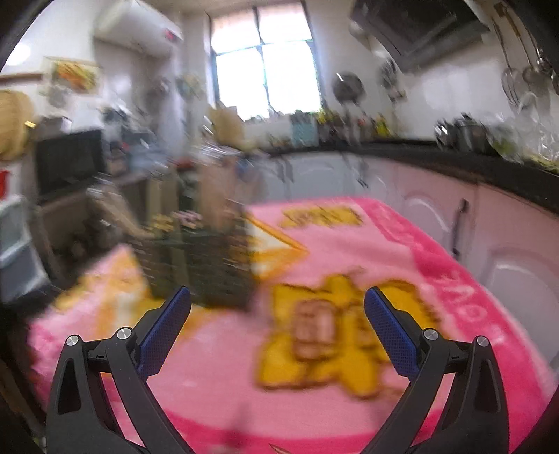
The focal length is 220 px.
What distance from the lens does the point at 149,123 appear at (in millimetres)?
1553

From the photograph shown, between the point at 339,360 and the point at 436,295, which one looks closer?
the point at 339,360

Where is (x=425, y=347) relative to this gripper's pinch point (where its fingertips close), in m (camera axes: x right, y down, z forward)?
(0.053, 0.006, -0.074)

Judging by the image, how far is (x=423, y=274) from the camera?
0.850ft

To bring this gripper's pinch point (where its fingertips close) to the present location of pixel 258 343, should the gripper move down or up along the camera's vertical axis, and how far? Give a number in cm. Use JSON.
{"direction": "down", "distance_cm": 8.4}

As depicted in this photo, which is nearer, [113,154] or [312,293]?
[312,293]

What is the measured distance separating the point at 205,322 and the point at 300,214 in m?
0.421

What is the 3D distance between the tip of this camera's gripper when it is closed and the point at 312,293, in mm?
157

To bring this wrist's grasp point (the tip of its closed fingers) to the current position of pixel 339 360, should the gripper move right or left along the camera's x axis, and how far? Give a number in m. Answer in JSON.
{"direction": "right", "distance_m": 0.057}

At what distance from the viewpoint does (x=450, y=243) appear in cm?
35.4

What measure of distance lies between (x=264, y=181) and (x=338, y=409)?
146.0cm

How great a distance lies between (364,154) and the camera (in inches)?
35.27

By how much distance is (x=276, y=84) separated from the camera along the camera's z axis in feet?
5.914

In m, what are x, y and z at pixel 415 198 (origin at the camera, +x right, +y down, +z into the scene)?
(0.388, -0.087, 0.510)

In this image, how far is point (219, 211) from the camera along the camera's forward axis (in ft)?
0.706

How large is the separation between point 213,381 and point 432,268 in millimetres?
324

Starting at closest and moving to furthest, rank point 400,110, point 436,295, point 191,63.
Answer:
1. point 436,295
2. point 400,110
3. point 191,63

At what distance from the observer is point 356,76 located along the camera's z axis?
1548 millimetres

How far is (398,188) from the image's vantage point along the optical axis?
61.7 cm

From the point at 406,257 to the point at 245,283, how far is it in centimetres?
24.6

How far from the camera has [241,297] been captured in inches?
10.00

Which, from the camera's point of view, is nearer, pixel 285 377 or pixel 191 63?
pixel 285 377

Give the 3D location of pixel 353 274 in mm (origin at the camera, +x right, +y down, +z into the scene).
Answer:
(110, 65, 292)

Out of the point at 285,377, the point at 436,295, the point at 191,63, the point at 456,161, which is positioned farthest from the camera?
the point at 191,63

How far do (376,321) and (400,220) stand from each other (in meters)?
0.447

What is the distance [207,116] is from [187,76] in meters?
0.504

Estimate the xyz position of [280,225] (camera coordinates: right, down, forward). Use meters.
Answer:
(0.008, -0.011, 0.533)
